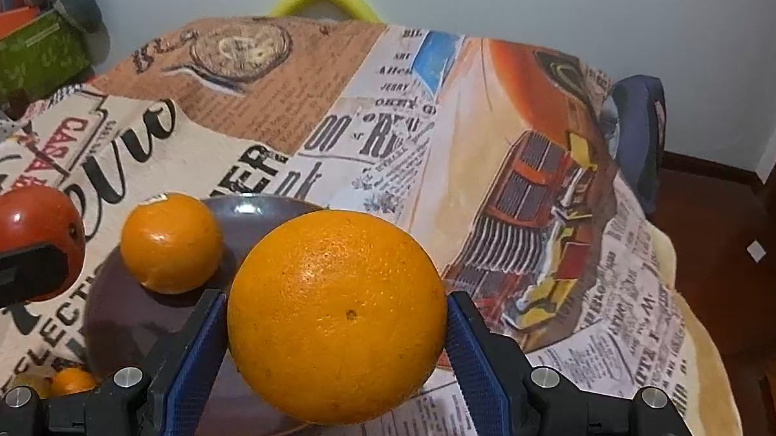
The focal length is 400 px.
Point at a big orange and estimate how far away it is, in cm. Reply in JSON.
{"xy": [335, 316], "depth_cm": 9.4}
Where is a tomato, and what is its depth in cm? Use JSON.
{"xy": [22, 217], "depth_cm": 11.4}
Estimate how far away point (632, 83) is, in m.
0.973
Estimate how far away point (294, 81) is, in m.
0.443
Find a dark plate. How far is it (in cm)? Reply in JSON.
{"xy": [127, 316], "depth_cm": 22.4}
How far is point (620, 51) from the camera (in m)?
1.027
